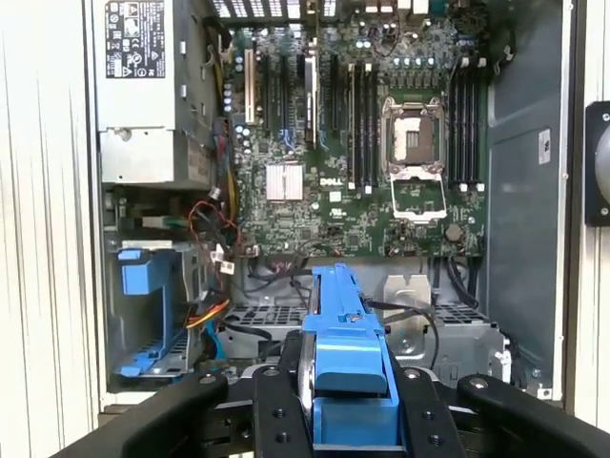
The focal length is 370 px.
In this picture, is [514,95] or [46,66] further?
[46,66]

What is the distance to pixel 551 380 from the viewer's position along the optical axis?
0.328 meters

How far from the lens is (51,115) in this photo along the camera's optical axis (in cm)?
47.4

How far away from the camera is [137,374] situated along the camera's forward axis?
33.0 centimetres

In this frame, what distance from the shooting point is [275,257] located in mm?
466

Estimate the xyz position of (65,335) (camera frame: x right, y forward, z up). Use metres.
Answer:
(-0.322, 0.492, -0.139)

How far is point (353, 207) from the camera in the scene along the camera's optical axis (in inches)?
18.20

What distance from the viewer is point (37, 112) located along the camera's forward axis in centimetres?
47.3

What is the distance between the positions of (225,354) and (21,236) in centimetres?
33.1

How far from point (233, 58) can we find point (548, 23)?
1.069ft

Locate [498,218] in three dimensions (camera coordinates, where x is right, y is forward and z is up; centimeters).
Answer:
(22.5, 43.5, 1.5)

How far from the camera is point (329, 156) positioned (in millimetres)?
458

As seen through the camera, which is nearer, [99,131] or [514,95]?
[99,131]

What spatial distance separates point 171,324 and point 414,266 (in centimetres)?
29.8

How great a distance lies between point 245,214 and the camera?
1.517ft

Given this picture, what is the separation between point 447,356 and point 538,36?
326 mm
